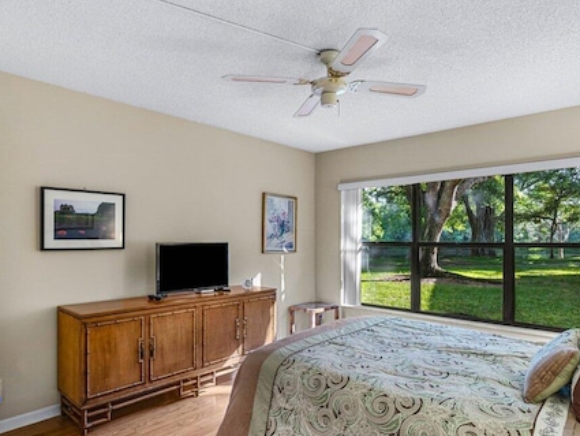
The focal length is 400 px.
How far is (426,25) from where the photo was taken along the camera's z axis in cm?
223

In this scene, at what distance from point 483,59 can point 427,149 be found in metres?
1.80

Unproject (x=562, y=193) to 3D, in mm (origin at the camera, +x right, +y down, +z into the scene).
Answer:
(2696, -232, 4060)

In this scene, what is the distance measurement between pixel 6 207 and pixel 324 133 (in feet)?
9.72

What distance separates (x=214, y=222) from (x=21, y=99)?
1.91 metres

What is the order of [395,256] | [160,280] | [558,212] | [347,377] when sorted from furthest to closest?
[395,256], [558,212], [160,280], [347,377]

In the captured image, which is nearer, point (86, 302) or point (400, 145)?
point (86, 302)

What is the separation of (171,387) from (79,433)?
2.37 ft

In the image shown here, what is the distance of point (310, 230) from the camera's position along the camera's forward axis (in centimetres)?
527

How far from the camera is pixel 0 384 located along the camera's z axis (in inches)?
106

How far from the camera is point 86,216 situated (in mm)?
3178

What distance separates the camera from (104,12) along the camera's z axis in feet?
6.89

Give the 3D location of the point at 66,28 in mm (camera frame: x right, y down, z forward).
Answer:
(-1228, -1033, 2246)

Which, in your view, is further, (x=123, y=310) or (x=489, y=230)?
(x=489, y=230)

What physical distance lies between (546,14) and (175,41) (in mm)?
1982

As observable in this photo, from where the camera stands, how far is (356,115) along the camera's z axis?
3.76 metres

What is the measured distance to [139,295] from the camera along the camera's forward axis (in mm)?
3506

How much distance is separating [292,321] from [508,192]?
274cm

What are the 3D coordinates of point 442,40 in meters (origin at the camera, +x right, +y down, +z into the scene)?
(0.87, -1.01, 2.40)

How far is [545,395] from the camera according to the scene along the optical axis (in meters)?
1.63

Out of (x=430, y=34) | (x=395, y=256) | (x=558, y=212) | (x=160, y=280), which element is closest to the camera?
(x=430, y=34)

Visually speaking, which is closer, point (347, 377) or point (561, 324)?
point (347, 377)

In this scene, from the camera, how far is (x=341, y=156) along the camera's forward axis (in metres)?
5.12
